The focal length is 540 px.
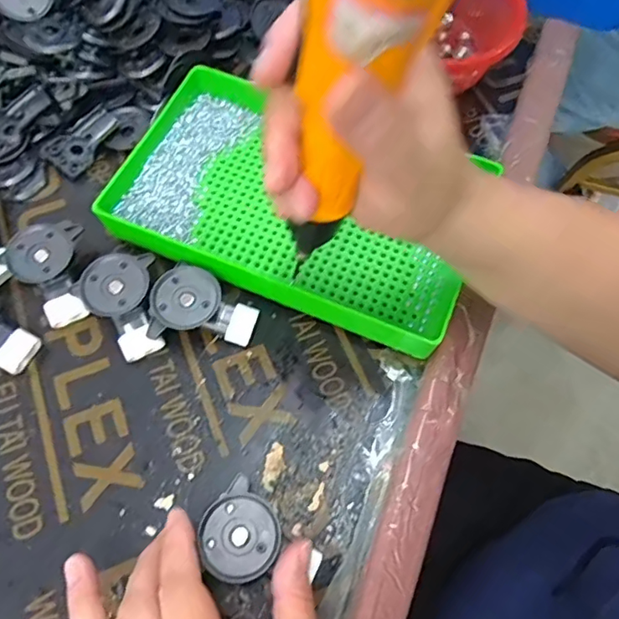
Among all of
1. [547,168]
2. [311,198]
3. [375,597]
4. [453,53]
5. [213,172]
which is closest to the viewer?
[311,198]

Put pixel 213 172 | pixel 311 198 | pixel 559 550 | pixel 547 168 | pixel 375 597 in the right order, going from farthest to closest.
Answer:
pixel 547 168 > pixel 213 172 > pixel 559 550 > pixel 375 597 > pixel 311 198

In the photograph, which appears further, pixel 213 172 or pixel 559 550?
pixel 213 172

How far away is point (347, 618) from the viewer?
29.0cm

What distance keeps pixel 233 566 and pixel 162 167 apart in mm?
276

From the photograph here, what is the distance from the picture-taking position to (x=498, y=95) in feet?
1.489

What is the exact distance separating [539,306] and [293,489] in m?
0.182

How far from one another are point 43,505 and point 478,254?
289mm

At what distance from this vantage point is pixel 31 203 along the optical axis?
0.416 meters

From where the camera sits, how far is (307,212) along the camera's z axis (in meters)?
0.246

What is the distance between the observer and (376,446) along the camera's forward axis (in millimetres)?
335

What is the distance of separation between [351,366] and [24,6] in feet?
1.193

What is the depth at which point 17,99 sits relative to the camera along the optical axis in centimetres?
41.4

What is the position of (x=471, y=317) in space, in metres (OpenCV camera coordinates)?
(0.109, 0.006, 0.365)

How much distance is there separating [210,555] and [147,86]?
1.180 ft

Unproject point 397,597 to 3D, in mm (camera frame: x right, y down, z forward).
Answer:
(48, 157, 293)

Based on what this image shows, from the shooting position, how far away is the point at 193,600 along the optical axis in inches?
9.39

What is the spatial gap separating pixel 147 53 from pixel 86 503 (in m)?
0.345

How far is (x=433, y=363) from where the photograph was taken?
35.0 centimetres

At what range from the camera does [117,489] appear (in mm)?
325

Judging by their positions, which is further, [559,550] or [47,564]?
[559,550]

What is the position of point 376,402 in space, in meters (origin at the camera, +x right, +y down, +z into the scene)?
(0.043, 0.060, 0.346)

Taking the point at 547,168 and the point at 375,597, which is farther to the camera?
the point at 547,168
